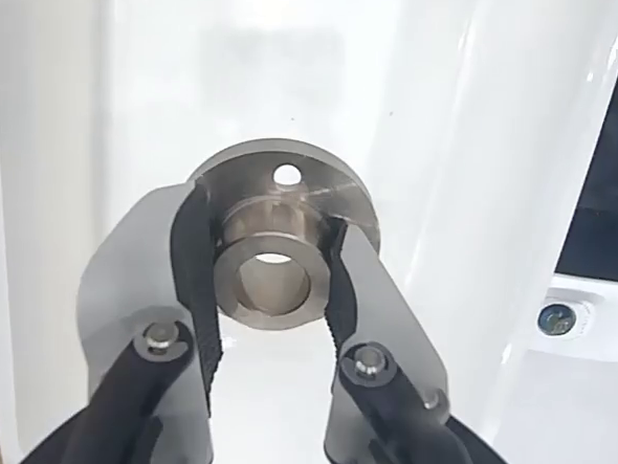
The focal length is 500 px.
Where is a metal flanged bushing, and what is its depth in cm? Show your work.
Pixel: (278, 197)
Edge pixels: (274, 139), (308, 322)
Span in pixels = √((308 − 274)² + (322 − 139)²) = 186 px
Physical span ≈ 4.9 cm
Distance from the camera = focal length × physical span ÷ span in pixels = 500 × 4.9 ÷ 186 = 13.2 cm
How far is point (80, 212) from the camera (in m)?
0.27
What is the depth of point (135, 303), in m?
0.10
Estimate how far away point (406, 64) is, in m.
0.24
